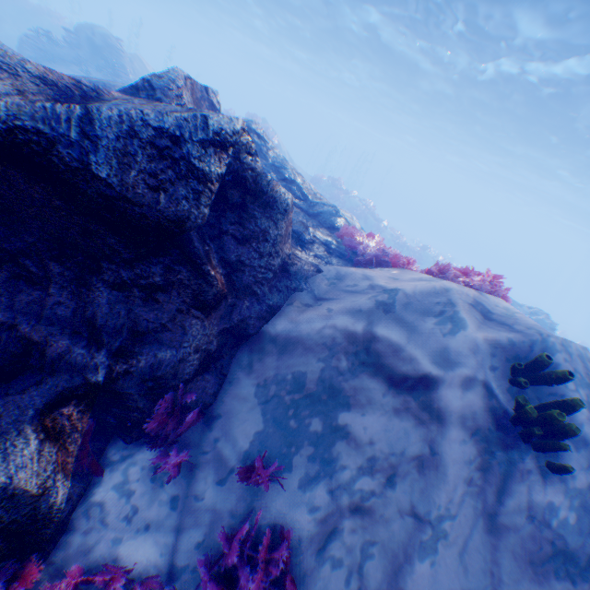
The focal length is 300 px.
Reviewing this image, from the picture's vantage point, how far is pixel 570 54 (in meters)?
13.6

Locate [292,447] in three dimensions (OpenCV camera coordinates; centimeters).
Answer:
(-3, 182, 351)

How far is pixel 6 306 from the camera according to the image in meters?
2.79

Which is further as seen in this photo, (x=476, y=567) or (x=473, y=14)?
(x=473, y=14)

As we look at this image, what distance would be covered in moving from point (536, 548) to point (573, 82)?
2174cm

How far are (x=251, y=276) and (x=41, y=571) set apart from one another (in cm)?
335

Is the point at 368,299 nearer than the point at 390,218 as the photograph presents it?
Yes

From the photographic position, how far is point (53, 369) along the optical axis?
109 inches

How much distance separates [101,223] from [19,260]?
2.94 ft

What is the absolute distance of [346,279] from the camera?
17.0 feet

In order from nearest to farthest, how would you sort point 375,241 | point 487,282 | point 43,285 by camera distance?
point 43,285 < point 487,282 < point 375,241

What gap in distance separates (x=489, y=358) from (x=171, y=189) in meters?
4.25

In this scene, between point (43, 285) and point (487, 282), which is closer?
point (43, 285)

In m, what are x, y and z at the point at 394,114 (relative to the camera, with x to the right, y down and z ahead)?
(12.90, -23.46, 38.41)

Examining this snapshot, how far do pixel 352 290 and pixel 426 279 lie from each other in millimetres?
1232

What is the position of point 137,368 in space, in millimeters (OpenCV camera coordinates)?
(-1620, 756, 3041)

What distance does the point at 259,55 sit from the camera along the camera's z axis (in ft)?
146

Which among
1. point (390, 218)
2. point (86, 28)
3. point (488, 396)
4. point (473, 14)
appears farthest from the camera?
point (390, 218)

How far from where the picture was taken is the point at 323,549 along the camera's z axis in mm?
3068

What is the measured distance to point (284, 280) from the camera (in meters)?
4.73

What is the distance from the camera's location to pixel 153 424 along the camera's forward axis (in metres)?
3.28

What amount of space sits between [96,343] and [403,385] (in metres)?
3.52

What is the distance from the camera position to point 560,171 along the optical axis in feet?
92.1
